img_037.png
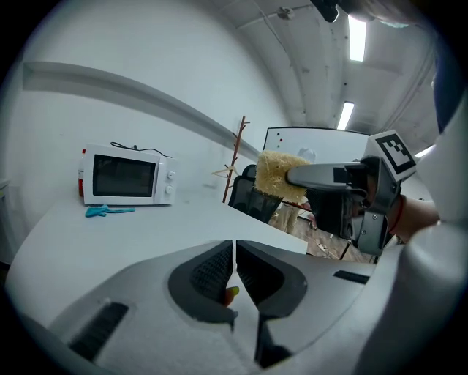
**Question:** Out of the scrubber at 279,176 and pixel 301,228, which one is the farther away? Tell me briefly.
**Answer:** Pixel 301,228, it's more distant.

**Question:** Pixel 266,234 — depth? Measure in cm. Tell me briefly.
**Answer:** Approximately 51.0 cm.

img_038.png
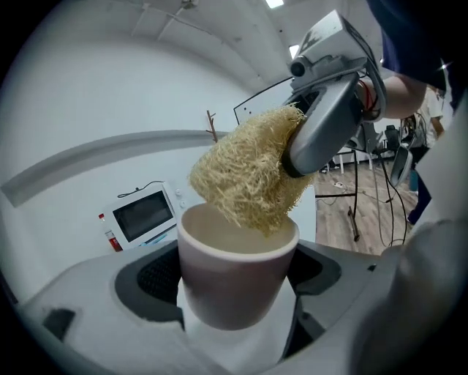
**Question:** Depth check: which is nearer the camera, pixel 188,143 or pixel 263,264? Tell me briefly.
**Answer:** Pixel 263,264 is closer to the camera.

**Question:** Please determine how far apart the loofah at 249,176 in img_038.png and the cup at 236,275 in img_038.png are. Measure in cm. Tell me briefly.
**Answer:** Close to 6.0 cm.

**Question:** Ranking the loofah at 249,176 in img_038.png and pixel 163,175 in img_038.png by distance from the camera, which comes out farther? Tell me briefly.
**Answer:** I think pixel 163,175 in img_038.png.

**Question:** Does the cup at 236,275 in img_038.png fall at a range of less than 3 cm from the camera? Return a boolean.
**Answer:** false

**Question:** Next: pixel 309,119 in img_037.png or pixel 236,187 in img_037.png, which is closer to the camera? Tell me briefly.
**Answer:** Pixel 236,187 in img_037.png, it seems.

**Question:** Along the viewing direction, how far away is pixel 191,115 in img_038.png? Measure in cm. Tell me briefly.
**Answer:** It's 110.2 cm away.

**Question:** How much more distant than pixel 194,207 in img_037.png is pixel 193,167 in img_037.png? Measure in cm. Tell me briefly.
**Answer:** About 48.1 cm further away.

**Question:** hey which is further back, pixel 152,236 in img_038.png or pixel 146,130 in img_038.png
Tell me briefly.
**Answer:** Pixel 146,130 in img_038.png.

